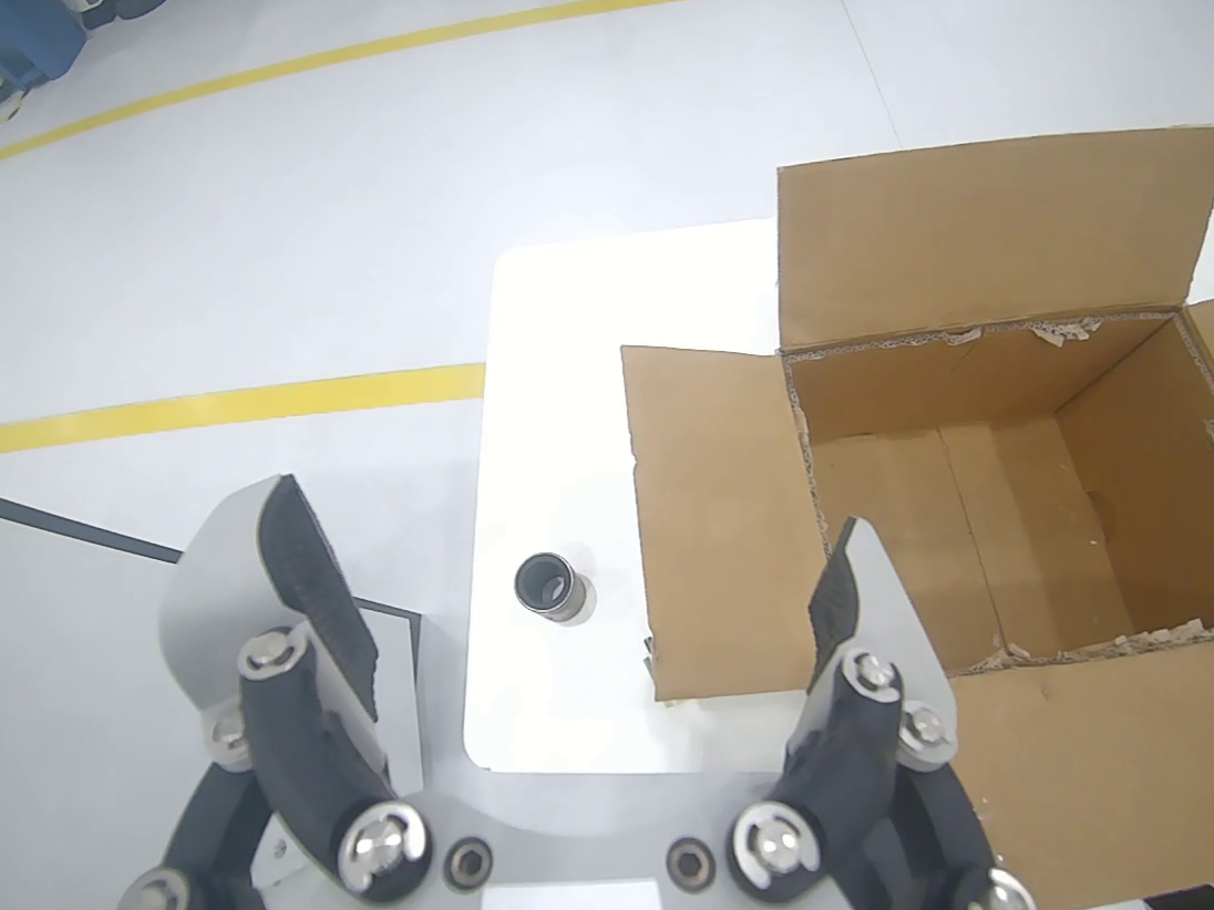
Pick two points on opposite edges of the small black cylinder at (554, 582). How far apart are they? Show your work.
Real span ~ 4.8 cm
Edges: (529, 609), (570, 567)
Span in pixels = sqrt((570 - 529)**2 + (609 - 567)**2) = 59 px
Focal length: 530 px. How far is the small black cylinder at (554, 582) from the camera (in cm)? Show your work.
Distance = focal length * real span / span in pixels = 530 * 4.8 / 59 = 43.1 cm
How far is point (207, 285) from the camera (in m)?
1.538
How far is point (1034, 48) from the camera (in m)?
1.486
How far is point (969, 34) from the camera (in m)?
1.536
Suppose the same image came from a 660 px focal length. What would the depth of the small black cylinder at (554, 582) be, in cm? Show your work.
Distance = focal length * real span / span in pixels = 660 * 4.8 / 59 = 53.7 cm
